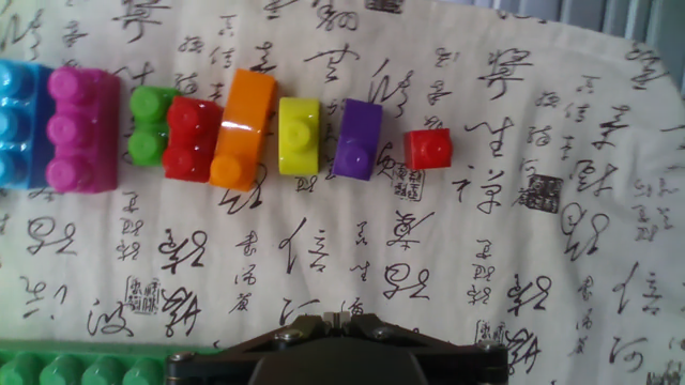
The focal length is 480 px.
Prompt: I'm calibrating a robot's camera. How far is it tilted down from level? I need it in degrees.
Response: 85

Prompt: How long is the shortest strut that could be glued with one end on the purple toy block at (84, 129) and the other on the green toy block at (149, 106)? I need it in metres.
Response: 0.021

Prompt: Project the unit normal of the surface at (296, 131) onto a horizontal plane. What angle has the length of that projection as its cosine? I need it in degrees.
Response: 81

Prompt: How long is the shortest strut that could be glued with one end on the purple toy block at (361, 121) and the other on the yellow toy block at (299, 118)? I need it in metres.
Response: 0.013

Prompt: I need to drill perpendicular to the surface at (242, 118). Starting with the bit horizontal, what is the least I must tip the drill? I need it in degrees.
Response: 75

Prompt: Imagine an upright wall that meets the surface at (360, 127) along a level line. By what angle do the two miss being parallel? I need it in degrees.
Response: 61

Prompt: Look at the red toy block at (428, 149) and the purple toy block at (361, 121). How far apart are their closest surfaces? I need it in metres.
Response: 0.019

